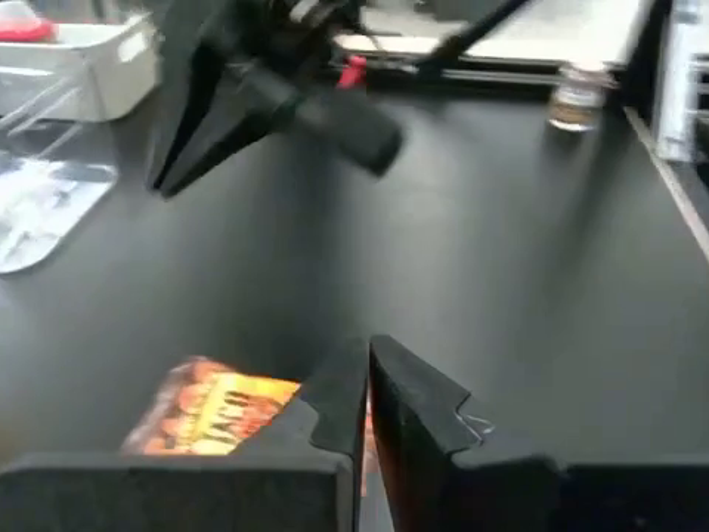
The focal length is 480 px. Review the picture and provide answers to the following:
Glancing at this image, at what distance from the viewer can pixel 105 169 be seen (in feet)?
1.409

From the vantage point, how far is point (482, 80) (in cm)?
56.9

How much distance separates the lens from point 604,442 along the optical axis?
0.854ft

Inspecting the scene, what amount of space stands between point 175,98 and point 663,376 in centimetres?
31.6

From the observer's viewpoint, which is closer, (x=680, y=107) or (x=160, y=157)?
(x=160, y=157)

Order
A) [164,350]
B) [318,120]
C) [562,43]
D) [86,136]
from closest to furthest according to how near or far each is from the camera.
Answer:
[318,120], [164,350], [86,136], [562,43]

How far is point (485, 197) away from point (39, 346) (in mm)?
355

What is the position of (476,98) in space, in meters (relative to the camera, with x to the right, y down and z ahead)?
(0.139, -0.192, 0.560)

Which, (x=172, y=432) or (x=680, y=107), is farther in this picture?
(x=680, y=107)

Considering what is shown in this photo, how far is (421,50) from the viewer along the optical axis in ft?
1.951

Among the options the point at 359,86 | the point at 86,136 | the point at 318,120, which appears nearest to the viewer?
the point at 318,120

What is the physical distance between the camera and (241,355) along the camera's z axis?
0.291 metres

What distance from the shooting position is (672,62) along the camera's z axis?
1.597 ft

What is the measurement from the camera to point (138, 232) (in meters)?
0.373

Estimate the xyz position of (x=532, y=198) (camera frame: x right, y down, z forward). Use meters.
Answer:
(0.151, -0.057, 0.420)

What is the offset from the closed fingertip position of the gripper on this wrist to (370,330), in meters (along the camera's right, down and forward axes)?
(0.007, 0.021, 0.200)

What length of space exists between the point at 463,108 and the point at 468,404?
517 mm

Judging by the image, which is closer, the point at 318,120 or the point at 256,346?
the point at 318,120

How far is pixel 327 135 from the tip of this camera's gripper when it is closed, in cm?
13.5

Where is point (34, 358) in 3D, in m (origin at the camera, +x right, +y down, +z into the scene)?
(-0.199, 0.057, 0.283)

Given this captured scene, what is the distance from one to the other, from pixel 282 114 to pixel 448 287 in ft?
0.570

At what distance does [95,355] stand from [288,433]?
10.76 inches

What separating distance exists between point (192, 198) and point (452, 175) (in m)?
0.233

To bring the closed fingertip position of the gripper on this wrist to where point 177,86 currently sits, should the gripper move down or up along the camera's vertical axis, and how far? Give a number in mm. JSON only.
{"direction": "up", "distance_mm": 108}

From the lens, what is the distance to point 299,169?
44.3cm

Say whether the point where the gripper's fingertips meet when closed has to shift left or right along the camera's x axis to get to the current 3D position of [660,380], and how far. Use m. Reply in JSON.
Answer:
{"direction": "right", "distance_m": 0.176}

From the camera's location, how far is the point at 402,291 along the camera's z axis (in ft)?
1.099
